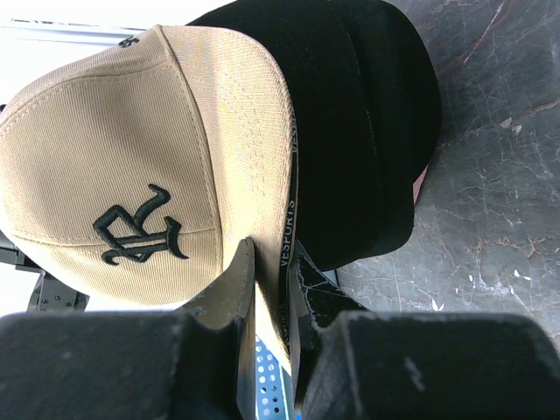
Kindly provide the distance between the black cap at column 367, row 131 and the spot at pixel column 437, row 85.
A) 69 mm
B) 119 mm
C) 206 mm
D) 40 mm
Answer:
A)
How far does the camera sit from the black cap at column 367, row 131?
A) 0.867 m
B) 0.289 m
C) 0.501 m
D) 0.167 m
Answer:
D)
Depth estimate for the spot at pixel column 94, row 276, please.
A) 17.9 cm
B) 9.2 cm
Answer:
A)
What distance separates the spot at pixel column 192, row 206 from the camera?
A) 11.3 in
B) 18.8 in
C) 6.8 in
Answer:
C)
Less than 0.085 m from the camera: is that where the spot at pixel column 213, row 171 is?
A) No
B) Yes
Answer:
A)
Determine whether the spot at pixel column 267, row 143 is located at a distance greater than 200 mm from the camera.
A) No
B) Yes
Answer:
A)
